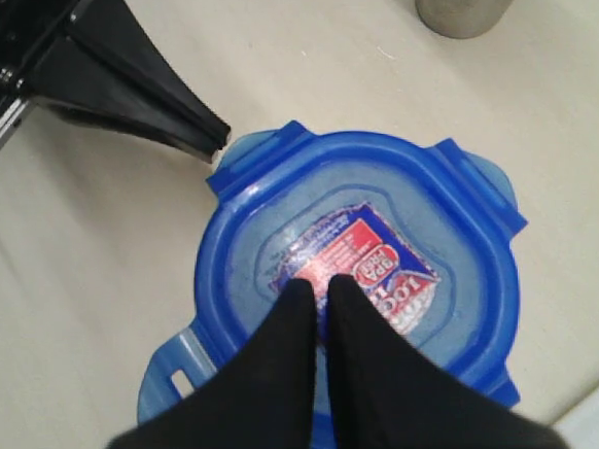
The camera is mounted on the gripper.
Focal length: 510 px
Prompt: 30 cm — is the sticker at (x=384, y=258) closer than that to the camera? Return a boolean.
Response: True

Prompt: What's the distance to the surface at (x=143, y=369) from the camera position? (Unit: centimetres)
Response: Estimated at 30.2 cm.

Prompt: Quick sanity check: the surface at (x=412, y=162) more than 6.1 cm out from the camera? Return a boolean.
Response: True

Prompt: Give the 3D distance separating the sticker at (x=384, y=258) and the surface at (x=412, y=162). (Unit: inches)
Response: Roughly 1.2 in.

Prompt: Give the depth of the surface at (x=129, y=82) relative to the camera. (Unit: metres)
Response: About 0.192 m from the camera.

